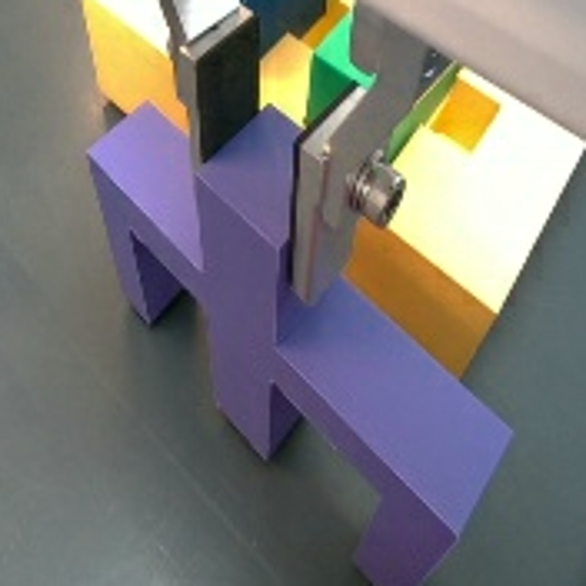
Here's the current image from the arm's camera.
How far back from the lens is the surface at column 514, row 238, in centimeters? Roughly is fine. ~21 cm
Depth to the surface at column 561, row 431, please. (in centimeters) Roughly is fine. ~24 cm
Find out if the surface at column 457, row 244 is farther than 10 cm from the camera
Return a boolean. true
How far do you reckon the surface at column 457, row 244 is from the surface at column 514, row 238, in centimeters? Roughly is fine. ~2 cm
